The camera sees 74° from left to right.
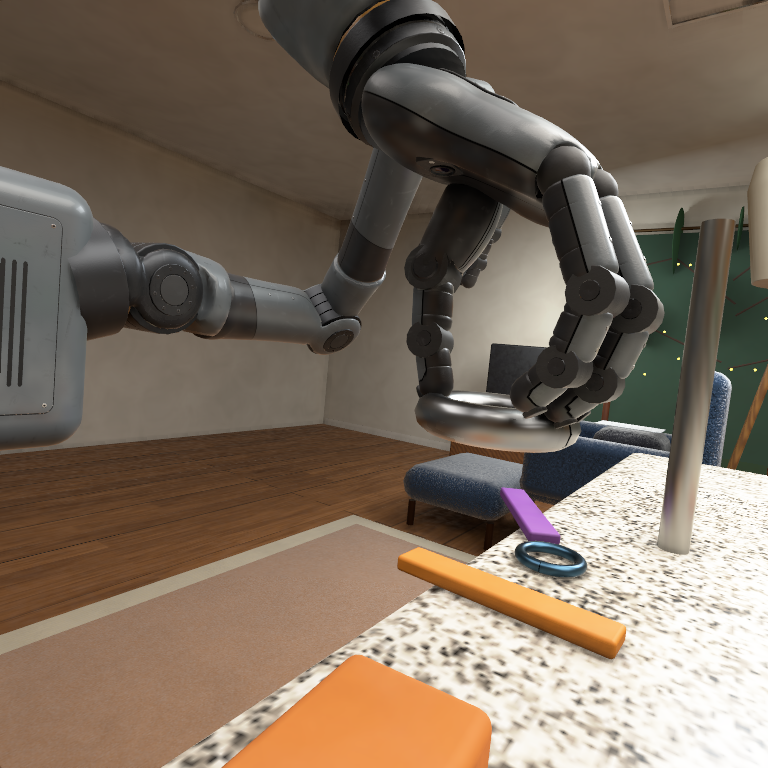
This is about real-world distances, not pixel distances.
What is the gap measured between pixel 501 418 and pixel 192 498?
3.583m

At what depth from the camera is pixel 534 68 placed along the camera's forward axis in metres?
2.962

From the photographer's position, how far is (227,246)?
5.549 meters

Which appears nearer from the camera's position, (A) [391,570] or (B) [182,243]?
(A) [391,570]

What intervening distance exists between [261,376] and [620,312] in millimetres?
6192

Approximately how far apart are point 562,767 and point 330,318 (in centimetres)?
61.8

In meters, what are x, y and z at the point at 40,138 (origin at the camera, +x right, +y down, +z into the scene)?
(-2.728, -1.950, 4.014)

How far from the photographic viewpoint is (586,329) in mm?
169

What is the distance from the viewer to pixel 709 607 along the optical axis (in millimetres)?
381

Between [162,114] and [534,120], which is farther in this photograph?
[162,114]

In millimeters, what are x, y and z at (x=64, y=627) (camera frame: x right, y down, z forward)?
(-1158, 882, 1831)

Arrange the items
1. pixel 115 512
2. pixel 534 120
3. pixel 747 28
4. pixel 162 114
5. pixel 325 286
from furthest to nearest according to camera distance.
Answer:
pixel 162 114 → pixel 115 512 → pixel 747 28 → pixel 325 286 → pixel 534 120

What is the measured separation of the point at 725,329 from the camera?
433.1cm

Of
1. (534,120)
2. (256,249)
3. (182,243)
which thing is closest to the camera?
(534,120)

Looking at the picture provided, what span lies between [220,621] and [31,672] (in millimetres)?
603

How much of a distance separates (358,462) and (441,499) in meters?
2.015

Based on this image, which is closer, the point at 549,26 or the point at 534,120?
the point at 534,120

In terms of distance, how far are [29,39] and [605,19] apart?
11.185ft

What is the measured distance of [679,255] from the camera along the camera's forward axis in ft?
14.850

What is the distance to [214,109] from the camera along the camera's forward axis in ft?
12.846

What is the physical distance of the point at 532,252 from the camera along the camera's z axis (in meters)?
5.462

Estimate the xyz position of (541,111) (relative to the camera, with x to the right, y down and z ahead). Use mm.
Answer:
(1077, -1864, 3457)

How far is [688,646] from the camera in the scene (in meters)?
0.322
